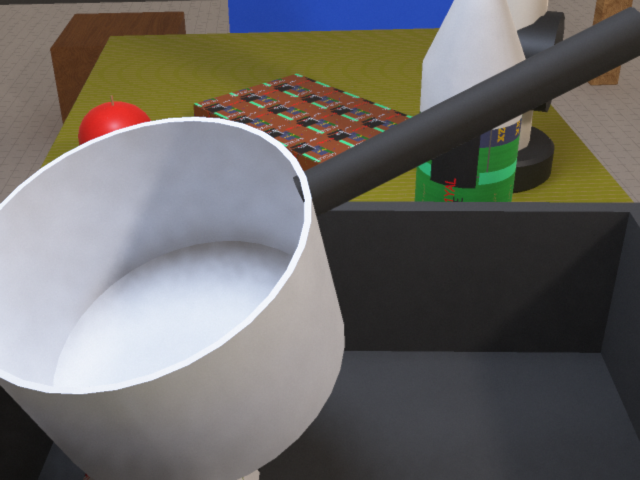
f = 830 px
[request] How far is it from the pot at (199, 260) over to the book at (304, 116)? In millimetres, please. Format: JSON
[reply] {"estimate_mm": 499}
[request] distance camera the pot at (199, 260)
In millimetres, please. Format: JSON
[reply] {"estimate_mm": 493}
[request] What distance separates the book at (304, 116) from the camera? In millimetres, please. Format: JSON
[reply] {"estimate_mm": 964}
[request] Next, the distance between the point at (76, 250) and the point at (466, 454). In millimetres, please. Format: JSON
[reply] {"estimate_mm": 267}
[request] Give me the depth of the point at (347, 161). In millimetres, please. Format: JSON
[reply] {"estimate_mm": 382}
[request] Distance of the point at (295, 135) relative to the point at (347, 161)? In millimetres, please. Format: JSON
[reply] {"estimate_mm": 541}
